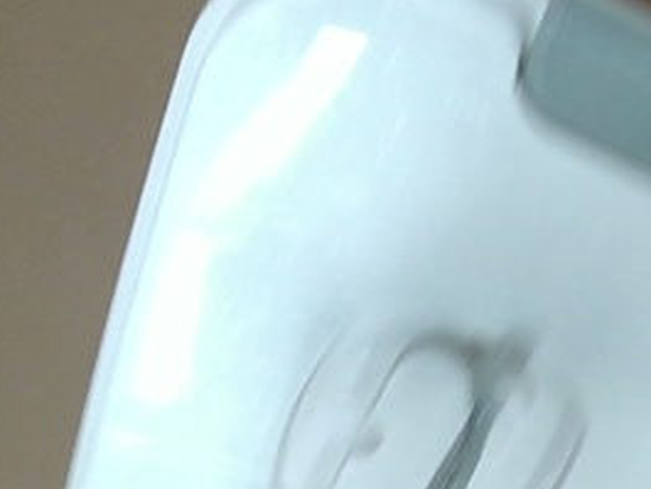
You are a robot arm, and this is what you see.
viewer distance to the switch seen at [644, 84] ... 24.5 centimetres
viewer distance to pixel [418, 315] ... 30.6 centimetres
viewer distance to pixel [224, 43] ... 27.6 centimetres
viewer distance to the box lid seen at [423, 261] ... 29.5 centimetres
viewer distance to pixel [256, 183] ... 29.6 centimetres
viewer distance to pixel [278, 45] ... 27.1 centimetres
